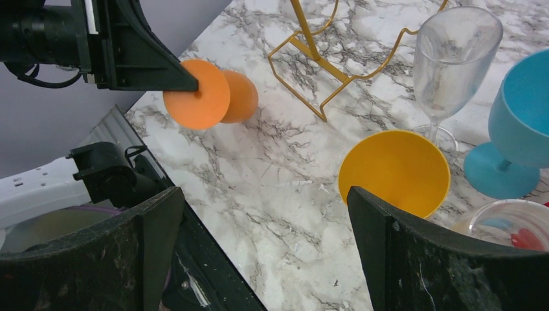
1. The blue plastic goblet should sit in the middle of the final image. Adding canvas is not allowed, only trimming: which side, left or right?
left
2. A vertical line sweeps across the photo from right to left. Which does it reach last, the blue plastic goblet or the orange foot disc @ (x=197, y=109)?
the orange foot disc
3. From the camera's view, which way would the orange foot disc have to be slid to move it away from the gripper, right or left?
left
